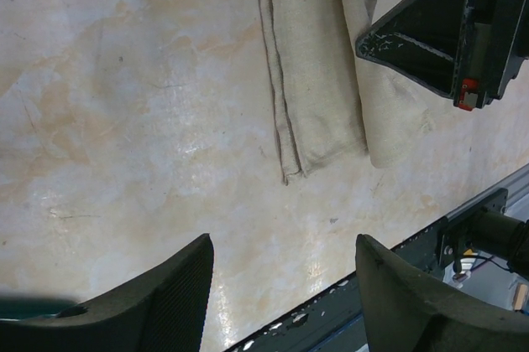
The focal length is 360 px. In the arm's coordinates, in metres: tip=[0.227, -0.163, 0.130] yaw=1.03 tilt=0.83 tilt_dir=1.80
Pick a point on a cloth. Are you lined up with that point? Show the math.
Cloth: at (339, 94)
Where the gripper would land if lowered vertically: (172, 179)
Gap right in the image ≈ 0.150 m
Gap up in the image ≈ 0.050 m
Image right, in the arm's axes = (cos(yaw), sin(yaw)) = (cos(1.03), sin(1.03)) = (0.515, 0.857)
Image up, in the arm's axes = (-sin(yaw), cos(yaw)) = (-0.857, 0.515)
Move = gap right × image right + gap up × image up = 0.150 × (0.515, 0.857) + 0.050 × (-0.857, 0.515) = (0.034, 0.154) m
Target = tip + move = (0.227, -0.163) + (0.034, 0.154) = (0.261, -0.009) m
Distance to move = √(0.034² + 0.154²) = 0.158 m
Lined up (within 0.02 m)? 0.158 ≥ 0.02, so no
